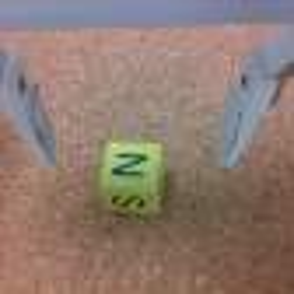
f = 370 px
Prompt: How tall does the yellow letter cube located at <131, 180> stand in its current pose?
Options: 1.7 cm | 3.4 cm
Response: 3.4 cm

